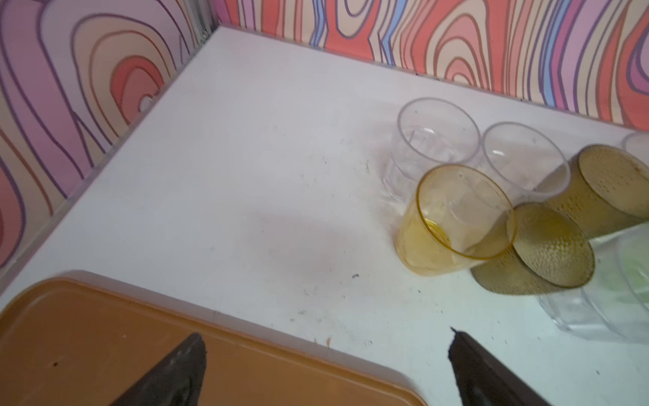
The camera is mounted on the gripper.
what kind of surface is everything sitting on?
A plain white tabletop-like surface with a few small dark specks on it.

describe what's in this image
A wrist-camera view of a white surface with a group of clear, yellow and olive-brown glasses on the right, a brown tray at the lower left, and swirly patterned material along the back and left, with two dark gripper tips at the bottom edge.

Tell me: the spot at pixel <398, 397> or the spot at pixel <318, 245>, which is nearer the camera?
The spot at pixel <398, 397>.

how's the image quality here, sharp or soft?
It's a bit soft and low-res, but evenly bright enough to make things out.

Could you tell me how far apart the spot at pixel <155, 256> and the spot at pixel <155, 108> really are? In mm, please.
207 mm.

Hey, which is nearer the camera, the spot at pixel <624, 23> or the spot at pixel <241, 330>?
The spot at pixel <241, 330>.

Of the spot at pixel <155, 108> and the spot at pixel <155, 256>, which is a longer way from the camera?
The spot at pixel <155, 108>.

